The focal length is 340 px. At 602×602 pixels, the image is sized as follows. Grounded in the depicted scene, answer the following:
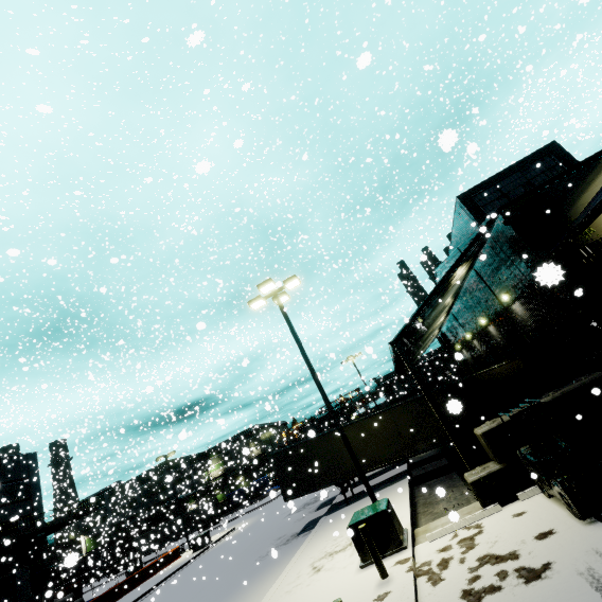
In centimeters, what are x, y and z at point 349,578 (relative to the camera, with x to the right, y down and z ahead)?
(134, 771, 955)

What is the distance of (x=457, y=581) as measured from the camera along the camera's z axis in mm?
7195

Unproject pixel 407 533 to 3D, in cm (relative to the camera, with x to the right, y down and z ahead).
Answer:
(327, 715, 1057)

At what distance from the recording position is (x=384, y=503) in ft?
34.7

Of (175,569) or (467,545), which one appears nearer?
(467,545)

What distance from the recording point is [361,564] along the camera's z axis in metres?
9.83

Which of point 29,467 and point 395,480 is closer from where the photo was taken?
point 395,480

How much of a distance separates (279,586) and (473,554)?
23.5ft

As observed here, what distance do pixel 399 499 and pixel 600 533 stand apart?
9681 millimetres

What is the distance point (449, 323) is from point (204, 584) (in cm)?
2501

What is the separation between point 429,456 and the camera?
996 inches

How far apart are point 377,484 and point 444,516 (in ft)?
33.2

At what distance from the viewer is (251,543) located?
24113mm

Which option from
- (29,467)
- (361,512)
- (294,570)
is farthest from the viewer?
(29,467)

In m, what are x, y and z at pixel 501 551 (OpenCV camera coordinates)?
(4.33, 5.41, 7.47)

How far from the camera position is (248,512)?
160ft

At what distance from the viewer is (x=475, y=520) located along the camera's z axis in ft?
31.2

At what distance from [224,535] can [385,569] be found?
3293 centimetres

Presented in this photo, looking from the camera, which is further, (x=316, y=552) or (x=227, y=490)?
(x=227, y=490)

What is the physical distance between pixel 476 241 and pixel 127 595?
35.6 meters

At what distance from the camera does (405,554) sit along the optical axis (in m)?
9.25

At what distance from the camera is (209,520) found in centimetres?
5353

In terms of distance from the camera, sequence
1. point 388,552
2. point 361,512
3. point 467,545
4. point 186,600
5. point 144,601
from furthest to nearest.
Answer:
point 144,601 → point 186,600 → point 361,512 → point 388,552 → point 467,545
